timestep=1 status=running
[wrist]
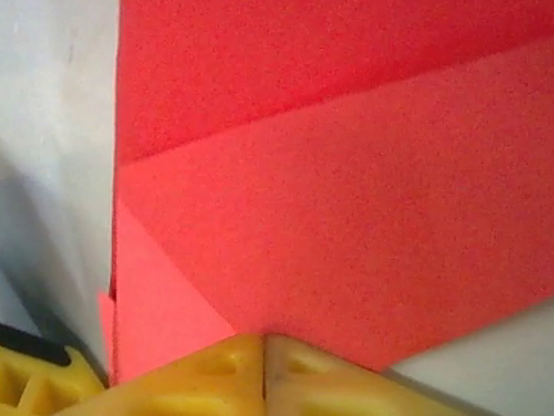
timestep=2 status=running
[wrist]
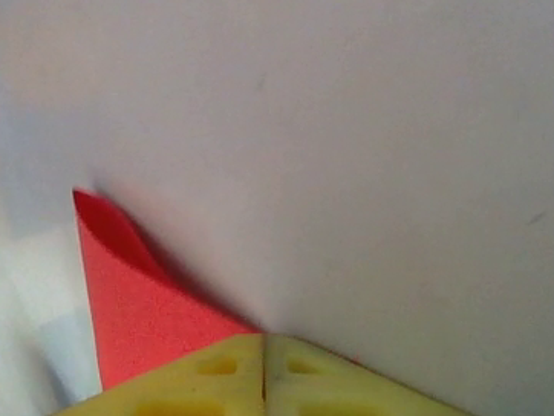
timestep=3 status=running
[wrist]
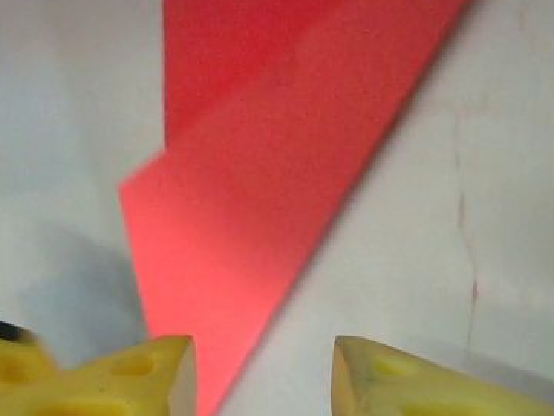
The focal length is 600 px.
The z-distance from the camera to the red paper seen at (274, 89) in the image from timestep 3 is 13.2 centimetres.
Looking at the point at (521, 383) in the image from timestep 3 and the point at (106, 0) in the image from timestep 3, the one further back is the point at (106, 0) in the image from timestep 3.
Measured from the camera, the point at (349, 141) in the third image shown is 12.2 centimetres away.
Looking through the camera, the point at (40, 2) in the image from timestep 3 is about 21.9 centimetres away.
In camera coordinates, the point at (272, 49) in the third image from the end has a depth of 7.6 centimetres.
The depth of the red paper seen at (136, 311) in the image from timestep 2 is 11.7 centimetres.
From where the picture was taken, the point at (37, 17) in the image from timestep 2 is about 13.5 centimetres away.
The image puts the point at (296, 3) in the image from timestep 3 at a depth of 12.4 centimetres.
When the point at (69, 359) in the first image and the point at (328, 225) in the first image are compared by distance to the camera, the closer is the point at (328, 225) in the first image.
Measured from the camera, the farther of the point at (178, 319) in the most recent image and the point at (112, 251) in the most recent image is the point at (112, 251) in the most recent image.
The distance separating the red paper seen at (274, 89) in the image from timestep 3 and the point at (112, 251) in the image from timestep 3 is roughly 12.3 centimetres.
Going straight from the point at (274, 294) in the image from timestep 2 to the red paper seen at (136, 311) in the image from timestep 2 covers 3.5 centimetres.
